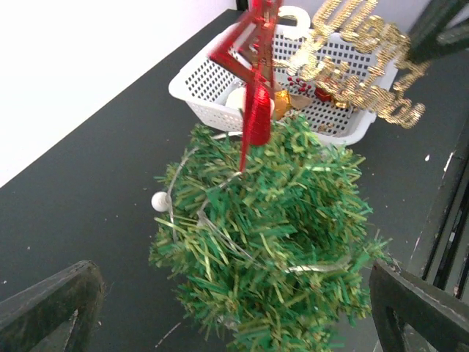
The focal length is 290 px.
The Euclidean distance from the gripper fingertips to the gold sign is 6.7 inches.
